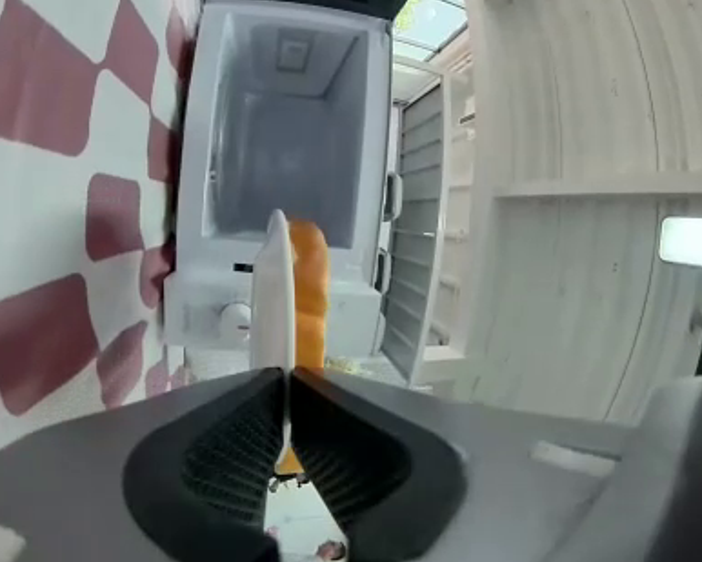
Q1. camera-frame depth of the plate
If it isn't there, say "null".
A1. 12.3 cm, roughly.

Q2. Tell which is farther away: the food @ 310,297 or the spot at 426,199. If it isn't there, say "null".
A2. I think the spot at 426,199.

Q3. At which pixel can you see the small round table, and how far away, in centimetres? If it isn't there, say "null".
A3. null

